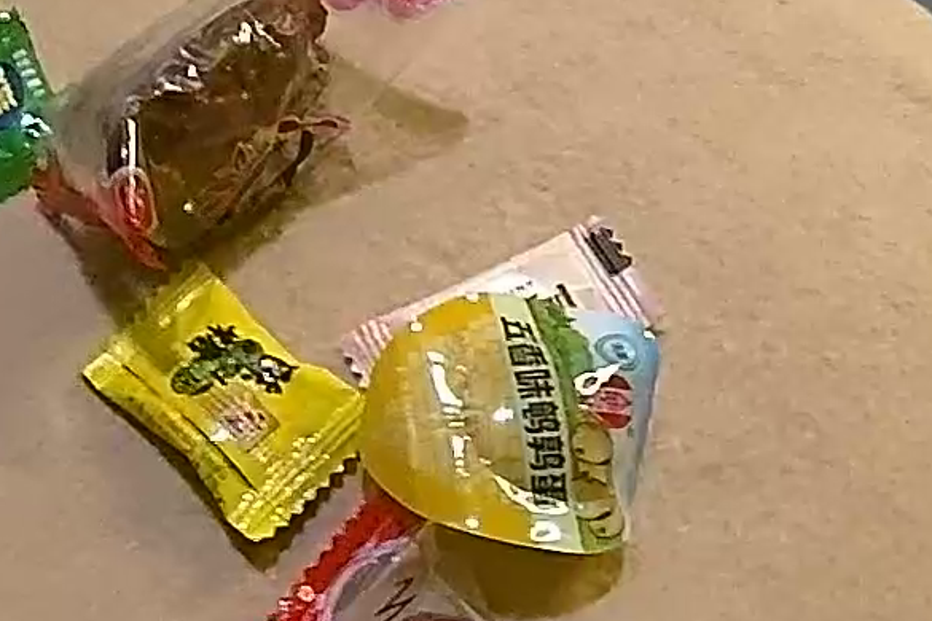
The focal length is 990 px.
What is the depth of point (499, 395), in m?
0.132
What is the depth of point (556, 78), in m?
0.177
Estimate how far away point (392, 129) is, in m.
0.172
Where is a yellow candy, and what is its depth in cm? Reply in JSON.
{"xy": [266, 425], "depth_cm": 14.3}
